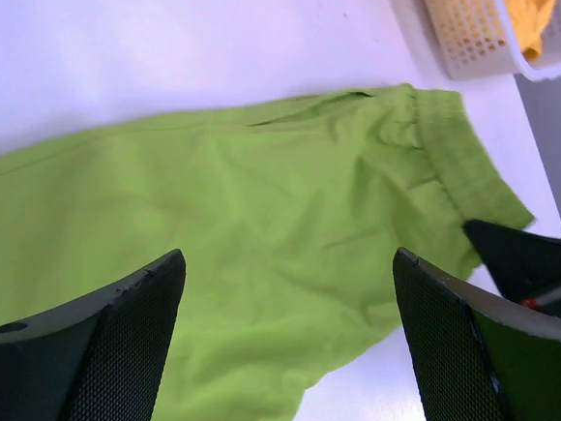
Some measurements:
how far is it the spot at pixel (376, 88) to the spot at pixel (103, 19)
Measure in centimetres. 26.6 cm
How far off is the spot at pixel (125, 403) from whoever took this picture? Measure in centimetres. 9.7 cm
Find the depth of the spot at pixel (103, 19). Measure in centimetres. 30.2 cm
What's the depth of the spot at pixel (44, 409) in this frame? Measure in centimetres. 6.7 cm
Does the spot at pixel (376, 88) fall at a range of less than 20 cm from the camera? no
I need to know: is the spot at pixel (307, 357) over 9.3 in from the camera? yes
